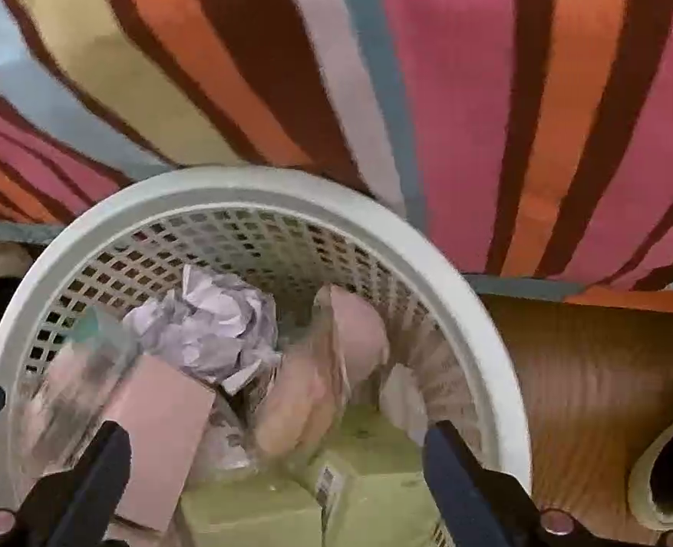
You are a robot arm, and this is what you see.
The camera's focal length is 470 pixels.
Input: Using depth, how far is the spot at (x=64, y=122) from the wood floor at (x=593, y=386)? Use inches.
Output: Around 15.6 inches
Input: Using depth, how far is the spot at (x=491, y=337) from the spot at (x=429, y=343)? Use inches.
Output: Around 1.9 inches
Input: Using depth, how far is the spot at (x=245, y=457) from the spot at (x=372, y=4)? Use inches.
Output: Around 7.8 inches
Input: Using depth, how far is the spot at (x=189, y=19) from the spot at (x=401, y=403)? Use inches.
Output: Around 8.1 inches
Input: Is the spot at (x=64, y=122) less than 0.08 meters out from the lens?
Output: No
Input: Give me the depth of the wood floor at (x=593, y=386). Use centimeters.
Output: Around 33.9 centimeters
